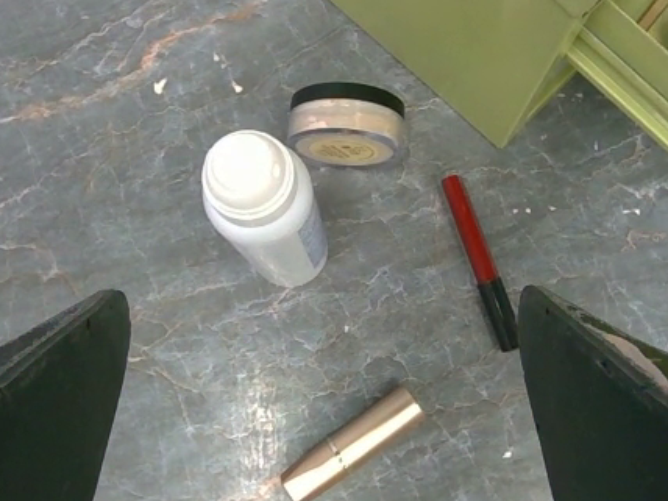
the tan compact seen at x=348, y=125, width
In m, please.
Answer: 0.06 metres
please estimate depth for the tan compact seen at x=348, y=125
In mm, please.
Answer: 335 millimetres
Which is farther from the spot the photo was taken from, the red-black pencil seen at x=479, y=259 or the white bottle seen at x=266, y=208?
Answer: The red-black pencil
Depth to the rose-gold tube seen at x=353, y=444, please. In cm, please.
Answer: 34 centimetres
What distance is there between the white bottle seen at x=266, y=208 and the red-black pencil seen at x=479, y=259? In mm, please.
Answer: 163 millimetres
